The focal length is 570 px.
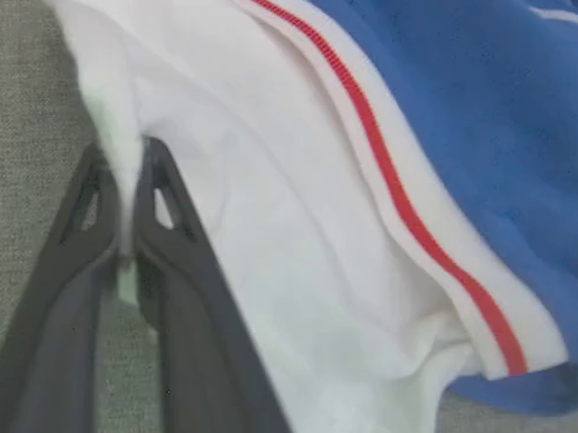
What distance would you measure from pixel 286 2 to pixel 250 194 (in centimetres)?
5.4

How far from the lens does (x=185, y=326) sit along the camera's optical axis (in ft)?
0.242

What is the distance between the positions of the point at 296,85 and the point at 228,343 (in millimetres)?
94

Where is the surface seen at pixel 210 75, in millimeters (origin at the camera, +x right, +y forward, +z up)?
(-19, 145, 35)

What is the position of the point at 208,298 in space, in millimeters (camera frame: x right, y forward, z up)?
(-10, 77, -10)

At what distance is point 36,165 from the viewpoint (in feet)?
0.465

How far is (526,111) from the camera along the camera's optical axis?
0.561ft

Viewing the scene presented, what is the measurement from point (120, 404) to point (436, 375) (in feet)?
0.234

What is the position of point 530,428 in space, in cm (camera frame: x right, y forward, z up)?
(5.9, 18.1, -5.3)

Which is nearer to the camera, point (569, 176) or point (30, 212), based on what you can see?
point (30, 212)

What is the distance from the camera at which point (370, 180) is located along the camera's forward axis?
15.6cm

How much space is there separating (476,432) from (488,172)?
66 mm

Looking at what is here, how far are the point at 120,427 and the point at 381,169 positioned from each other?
0.291 ft

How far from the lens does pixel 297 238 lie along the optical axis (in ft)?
0.471

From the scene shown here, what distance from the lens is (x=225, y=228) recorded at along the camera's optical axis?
0.136 m

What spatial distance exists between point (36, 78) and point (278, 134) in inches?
2.67

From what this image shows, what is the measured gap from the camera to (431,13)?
0.168 meters

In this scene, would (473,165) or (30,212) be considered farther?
(473,165)

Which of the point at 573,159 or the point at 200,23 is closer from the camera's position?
the point at 200,23

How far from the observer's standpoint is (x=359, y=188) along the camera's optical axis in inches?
6.18

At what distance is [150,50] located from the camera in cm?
13.9
